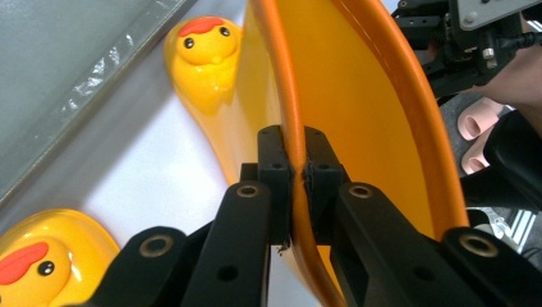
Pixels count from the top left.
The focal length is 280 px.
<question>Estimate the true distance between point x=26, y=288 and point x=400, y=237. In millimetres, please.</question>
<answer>220</answer>
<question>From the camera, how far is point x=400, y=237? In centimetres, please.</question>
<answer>6.1</answer>
